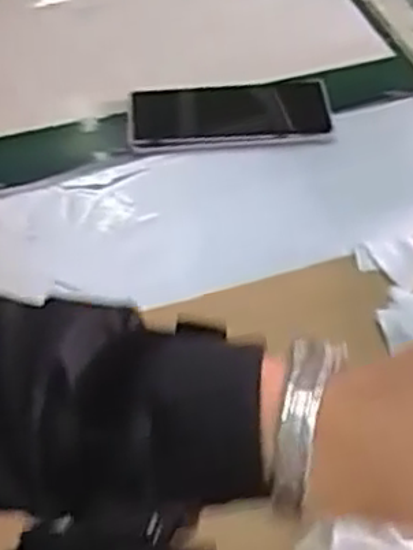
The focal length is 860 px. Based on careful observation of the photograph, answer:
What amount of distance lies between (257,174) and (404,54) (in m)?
0.212

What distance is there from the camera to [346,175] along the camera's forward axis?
0.656m

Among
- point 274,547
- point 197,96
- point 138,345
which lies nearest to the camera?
point 138,345

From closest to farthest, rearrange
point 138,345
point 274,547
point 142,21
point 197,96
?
point 138,345 < point 274,547 < point 197,96 < point 142,21

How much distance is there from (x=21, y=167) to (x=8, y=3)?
0.240 metres

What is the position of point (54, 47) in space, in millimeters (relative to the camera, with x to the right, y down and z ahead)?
(-135, -201, 758)

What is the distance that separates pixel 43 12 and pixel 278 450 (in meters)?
0.605

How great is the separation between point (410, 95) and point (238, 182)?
18.5 centimetres

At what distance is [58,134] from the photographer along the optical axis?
0.679 meters

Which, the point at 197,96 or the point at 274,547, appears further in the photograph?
the point at 197,96

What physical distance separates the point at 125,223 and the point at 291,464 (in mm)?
357

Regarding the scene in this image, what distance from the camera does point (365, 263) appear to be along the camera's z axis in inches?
22.48

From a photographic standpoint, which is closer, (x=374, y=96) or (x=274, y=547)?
(x=274, y=547)

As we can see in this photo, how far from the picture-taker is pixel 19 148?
672mm

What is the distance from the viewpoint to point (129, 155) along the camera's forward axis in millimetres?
659

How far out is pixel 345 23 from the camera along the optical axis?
2.533ft

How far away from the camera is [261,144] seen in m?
0.662

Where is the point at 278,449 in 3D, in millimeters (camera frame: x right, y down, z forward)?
(24, 56, 294)

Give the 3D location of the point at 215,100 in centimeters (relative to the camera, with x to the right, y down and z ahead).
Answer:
(0.7, -14.3, 69.9)

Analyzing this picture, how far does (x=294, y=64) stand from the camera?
72.3cm

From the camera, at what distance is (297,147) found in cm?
66.3

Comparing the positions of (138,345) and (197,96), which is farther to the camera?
(197,96)

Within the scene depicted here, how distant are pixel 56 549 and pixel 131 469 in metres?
0.054
